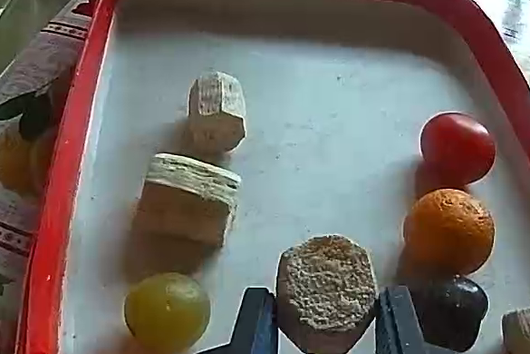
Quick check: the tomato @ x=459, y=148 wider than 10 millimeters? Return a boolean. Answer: True
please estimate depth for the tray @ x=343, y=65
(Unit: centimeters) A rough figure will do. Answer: 29 centimeters
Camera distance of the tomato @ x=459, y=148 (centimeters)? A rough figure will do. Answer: 23 centimeters
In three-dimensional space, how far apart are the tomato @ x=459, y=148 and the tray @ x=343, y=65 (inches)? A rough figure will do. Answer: 3 inches
